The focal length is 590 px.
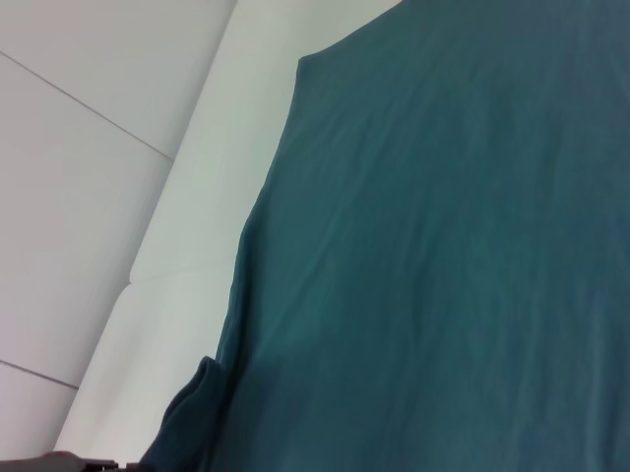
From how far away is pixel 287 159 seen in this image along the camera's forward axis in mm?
676

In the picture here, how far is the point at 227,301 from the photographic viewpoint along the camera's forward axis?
24.81 inches

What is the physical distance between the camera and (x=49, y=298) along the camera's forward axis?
2.708 feet

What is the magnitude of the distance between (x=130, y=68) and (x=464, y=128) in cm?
67.2

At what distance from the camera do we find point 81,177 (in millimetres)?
886

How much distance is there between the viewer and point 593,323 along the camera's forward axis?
0.322 m

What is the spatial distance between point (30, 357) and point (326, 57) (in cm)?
54.9

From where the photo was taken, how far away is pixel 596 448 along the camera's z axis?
0.950ft

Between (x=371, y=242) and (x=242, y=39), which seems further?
(x=242, y=39)

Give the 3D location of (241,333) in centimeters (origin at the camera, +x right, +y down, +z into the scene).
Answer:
(-7.6, 9.2, 57.3)

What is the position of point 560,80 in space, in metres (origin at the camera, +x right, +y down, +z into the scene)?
(0.171, -0.112, 0.428)

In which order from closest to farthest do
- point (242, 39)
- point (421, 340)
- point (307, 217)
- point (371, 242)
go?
point (421, 340), point (371, 242), point (307, 217), point (242, 39)

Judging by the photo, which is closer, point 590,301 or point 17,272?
point 590,301

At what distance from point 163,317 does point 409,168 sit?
382mm

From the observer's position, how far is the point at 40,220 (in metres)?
0.836

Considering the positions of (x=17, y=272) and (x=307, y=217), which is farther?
(x=17, y=272)

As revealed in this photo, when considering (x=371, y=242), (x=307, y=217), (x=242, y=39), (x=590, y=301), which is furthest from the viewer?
(x=242, y=39)

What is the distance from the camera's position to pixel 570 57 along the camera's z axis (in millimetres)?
432

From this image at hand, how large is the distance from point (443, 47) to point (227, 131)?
1.315 ft

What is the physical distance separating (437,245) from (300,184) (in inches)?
9.01

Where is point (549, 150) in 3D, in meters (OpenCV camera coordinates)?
(0.154, -0.059, 0.404)

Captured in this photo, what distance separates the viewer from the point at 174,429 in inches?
19.66

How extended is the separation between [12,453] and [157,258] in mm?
306
